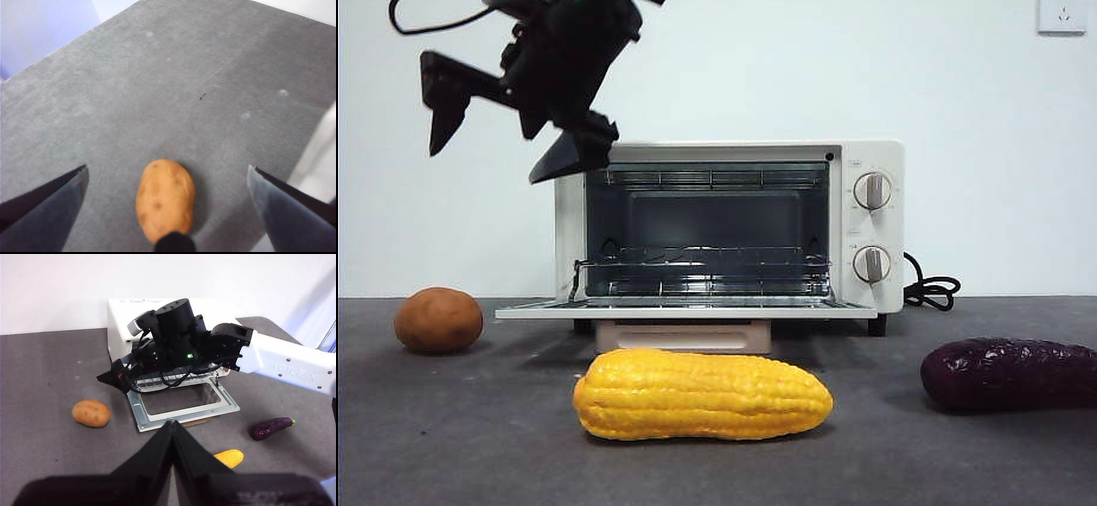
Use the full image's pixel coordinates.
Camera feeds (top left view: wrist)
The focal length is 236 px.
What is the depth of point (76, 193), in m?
0.113
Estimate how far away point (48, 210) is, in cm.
9.2
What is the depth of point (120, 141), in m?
0.339
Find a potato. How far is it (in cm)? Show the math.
Position in the image: (165, 200)
Edge pixels: (162, 237), (168, 159)
Apparent size = sqrt((168 - 162)^2 + (237 - 159)^2) = 78 px
Physical size ≈ 8.0 cm
Depth = focal length * physical size / apparent size = 236 * 8.0 / 78 = 24.2 cm
